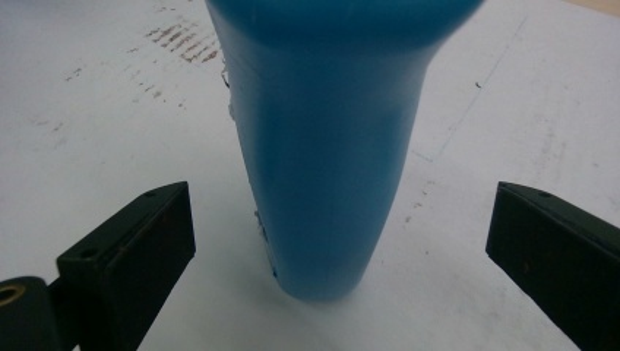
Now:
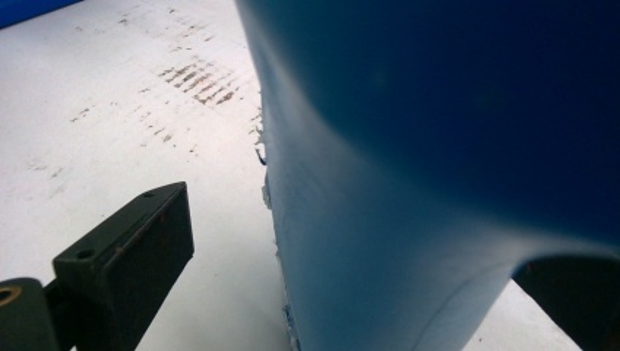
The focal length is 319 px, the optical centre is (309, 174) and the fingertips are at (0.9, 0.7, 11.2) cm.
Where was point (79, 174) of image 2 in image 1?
[78, 128]
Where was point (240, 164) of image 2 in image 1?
[224, 116]
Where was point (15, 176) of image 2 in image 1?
[19, 130]
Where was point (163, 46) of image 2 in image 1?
[147, 6]
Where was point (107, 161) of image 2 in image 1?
[103, 116]
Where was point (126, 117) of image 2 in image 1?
[117, 76]
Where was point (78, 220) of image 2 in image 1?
[82, 167]
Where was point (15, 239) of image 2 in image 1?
[27, 183]
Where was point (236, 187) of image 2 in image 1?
[222, 136]
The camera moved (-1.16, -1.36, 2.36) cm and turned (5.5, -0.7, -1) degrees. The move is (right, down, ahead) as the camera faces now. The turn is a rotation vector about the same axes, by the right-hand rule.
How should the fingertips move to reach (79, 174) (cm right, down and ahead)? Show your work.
In image 1: (78, 128)
Lens distortion: small
With the camera's turn undone = (78, 128) rotated by (-5.5, 0.7, 1) degrees = (87, 155)
Shift in y = 155 - 174 = -19 px
Pixels from centre = 155 - 174 = -19 px
Depth = (focal length * move down - pixels from centre * move ahead) / shift = (319 * (-1.36) - (-19) * 2.36) / (-19) = (-433.84 - (-44.84)) / (-19) = -389 / (-19) = 20.5 cm
Right of the camera = (x - centre x) * depth / focal length = (79 - 309) * 20.5 / 319 = -14.8 cm
Down from the camera = (y - centre y) * depth / focal length = (174 - 174) * 20.5 / 319 = 0.0 cm
From the fingertips = (right, down, depth) - fingertips = (-14.8, 0.0, 20.5) - (0.9, 0.7, 11.2) = (-15.7, -0.7, 9.3) cm
If I closed now, would that point be between the fingertips? no
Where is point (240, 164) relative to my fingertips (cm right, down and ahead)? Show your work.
In image 1: (224, 116)
Lens distortion: small
With the camera's turn undone = (224, 116) rotated by (-5.5, 0.7, 1) degrees = (230, 146)
Shift in y = 146 - 164 = -18 px
Pixels from centre = 146 - 174 = -28 px
Depth = (focal length * move down - pixels from centre * move ahead) / shift = (319 * (-1.36) - (-28) * 2.36) / (-18) = (-433.84 - (-66.08)) / (-18) = -367.76 / (-18) = 20.4 cm
Right of the camera = (x - centre x) * depth / focal length = (240 - 309) * 20.4 / 319 = -4.4 cm
Down from the camera = (y - centre y) * depth / focal length = (164 - 174) * 20.4 / 319 = -0.6 cm
From the fingertips = (right, down, depth) - fingertips = (-4.4, -0.6, 20.4) - (0.9, 0.7, 11.2) = (-5.3, -1.3, 9.2) cm
If I closed now, would that point be between the fingertips? no
